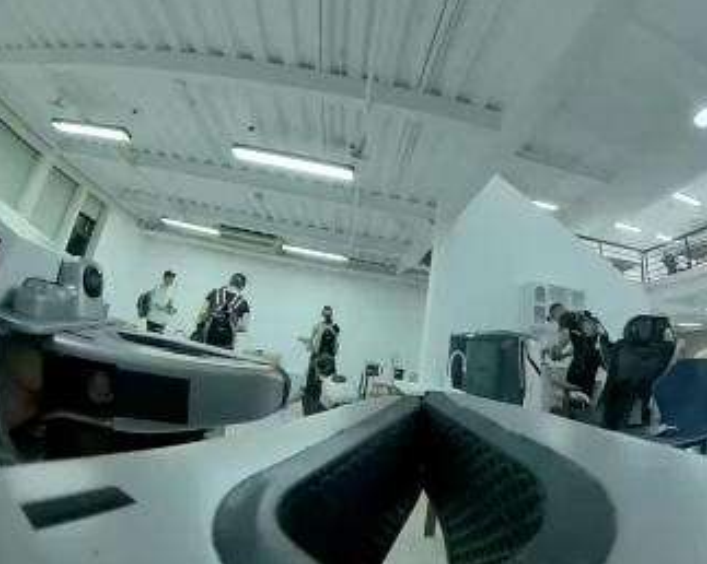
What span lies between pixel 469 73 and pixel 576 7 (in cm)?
84.6

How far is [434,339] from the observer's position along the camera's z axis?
10.964 ft

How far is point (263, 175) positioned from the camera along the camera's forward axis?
3.842 m

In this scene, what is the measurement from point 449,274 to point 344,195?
5.060ft

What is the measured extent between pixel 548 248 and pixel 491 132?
2.723 meters

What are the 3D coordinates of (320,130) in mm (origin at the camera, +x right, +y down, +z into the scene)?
(-338, -1358, 2827)

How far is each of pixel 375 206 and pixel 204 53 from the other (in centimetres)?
242.1

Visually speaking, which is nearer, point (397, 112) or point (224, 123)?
point (397, 112)

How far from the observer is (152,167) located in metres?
3.874

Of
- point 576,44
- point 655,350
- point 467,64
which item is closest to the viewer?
point 576,44

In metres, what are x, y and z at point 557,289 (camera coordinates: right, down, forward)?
(2.688, 0.178, 3.893)

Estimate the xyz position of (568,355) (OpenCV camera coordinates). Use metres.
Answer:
(2.244, 0.872, 3.079)

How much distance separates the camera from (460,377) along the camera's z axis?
9.993 ft

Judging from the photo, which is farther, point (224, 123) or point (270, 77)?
point (224, 123)

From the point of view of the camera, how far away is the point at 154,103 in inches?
111.81

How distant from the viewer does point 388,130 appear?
2647 mm

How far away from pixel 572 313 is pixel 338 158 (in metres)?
3.039

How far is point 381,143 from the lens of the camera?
9.387ft

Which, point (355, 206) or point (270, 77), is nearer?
point (270, 77)

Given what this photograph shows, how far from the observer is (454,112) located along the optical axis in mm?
2067

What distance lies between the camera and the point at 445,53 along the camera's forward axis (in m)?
1.701

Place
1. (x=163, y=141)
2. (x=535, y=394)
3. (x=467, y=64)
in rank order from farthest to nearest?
(x=163, y=141)
(x=535, y=394)
(x=467, y=64)

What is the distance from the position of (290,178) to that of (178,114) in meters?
1.398
